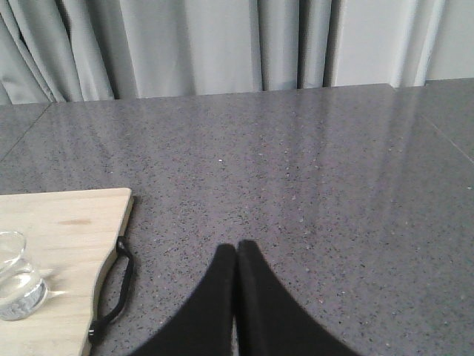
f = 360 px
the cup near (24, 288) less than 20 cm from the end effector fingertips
No.
